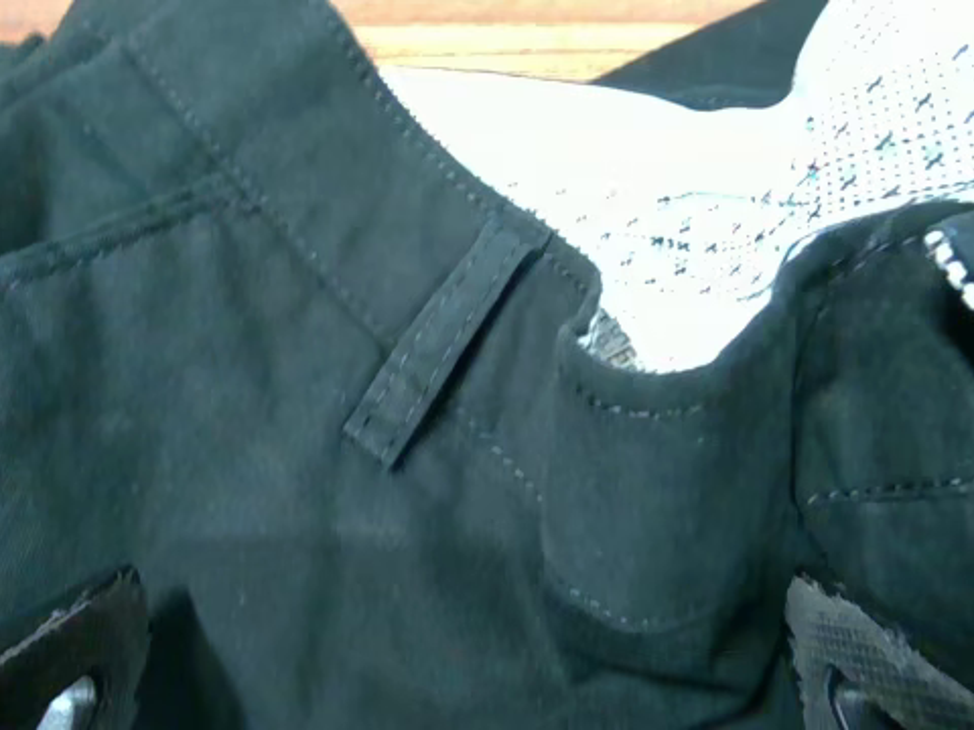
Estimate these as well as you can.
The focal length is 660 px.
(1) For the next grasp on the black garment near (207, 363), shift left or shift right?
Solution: Left
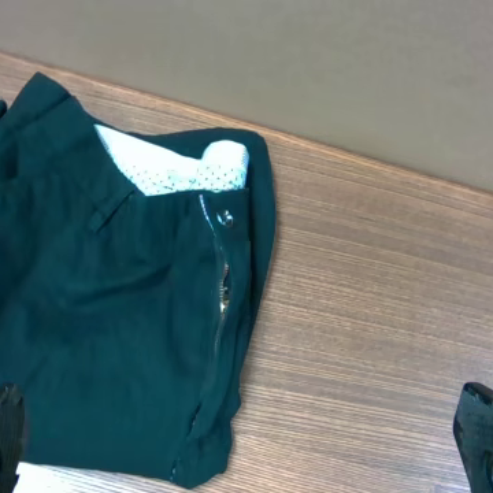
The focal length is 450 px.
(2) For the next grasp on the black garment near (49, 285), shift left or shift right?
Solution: Left
